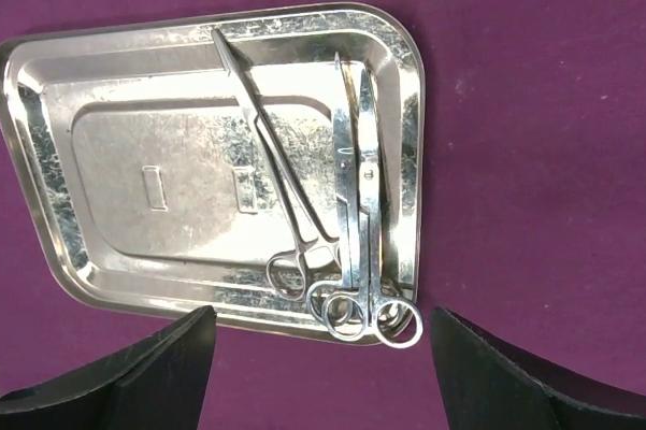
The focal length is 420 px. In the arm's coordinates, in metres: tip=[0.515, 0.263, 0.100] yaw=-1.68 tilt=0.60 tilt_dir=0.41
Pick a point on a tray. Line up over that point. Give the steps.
Tray: at (158, 215)
Going straight down, the gripper lands at: (367, 253)
Gap right in the picture ≈ -0.128 m
Gap up in the picture ≈ 0.008 m
Picture right, in the arm's axes = (cos(yaw), sin(yaw)) = (cos(-1.68), sin(-1.68)) = (-0.109, -0.994)
Picture up, in the arm's axes = (-sin(yaw), cos(yaw)) = (0.994, -0.109)
Move = gap right * picture right + gap up * picture up = -0.128 * (-0.109, -0.994) + 0.008 * (0.994, -0.109) = (0.022, 0.126) m
Goal = tip + move = (0.515, 0.263) + (0.022, 0.126) = (0.537, 0.389) m
Length of the move = sqrt(0.022^2 + 0.126^2) = 0.128 m
Lined up before the move (within 0.02 m)? 0.128 >= 0.02, so no
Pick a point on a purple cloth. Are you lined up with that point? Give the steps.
Purple cloth: at (543, 223)
Going straight down, the gripper lands at: (367, 253)
Gap right in the picture ≈ 0.077 m
Gap up in the picture ≈ 0.022 m
Picture right, in the arm's axes = (cos(yaw), sin(yaw)) = (cos(-1.68), sin(-1.68)) = (-0.109, -0.994)
Picture up, in the arm's axes = (-sin(yaw), cos(yaw)) = (0.994, -0.109)
Move = gap right * picture right + gap up * picture up = 0.077 * (-0.109, -0.994) + 0.022 * (0.994, -0.109) = (0.013, -0.079) m
Goal = tip + move = (0.515, 0.263) + (0.013, -0.079) = (0.528, 0.184) m
Length of the move = sqrt(0.013^2 + (-0.079)^2) = 0.080 m
Lined up (within 0.02 m)? 0.080 >= 0.02, so no
